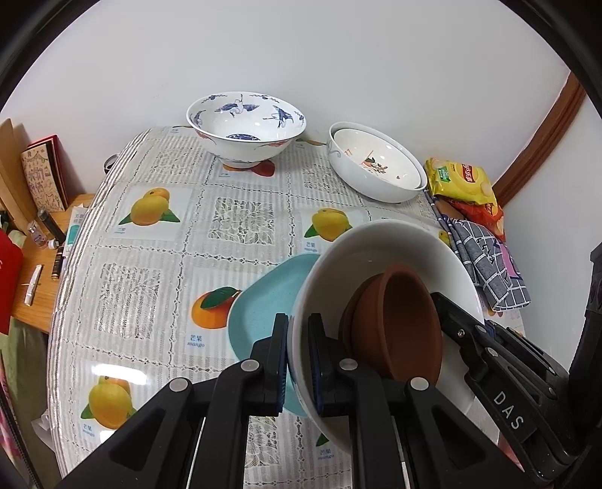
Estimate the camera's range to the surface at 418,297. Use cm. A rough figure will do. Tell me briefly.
Roughly 12 cm.
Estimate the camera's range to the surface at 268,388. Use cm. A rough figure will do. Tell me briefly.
Roughly 7 cm.
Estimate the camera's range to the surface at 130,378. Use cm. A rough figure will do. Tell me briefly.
Roughly 16 cm.
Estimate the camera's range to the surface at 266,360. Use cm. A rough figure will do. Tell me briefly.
Roughly 8 cm.
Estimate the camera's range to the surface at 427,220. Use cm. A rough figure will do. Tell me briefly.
Roughly 40 cm.
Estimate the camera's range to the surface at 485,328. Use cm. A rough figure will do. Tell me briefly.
Roughly 10 cm.
